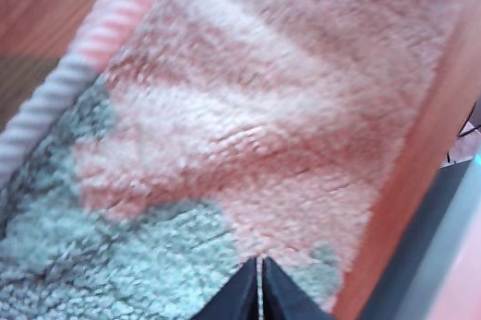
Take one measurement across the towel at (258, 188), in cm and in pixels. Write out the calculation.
True size ≈ 13.2 cm
Edge pixels: (108, 63), (353, 268)
Size in pixels = √((353 - 108)² + (268 - 63)²) = 319 px
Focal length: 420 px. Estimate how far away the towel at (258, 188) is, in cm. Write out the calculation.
Distance = focal length · true size / size in pixels = 420 · 13.2 / 319 = 17.4 cm
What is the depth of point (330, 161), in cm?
18.6
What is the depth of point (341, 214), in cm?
18.6
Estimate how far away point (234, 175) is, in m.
0.17
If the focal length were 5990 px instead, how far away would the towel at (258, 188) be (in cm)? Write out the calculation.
Distance = focal length · true size / size in pixels = 5990 · 13.2 / 319 = 247.9 cm
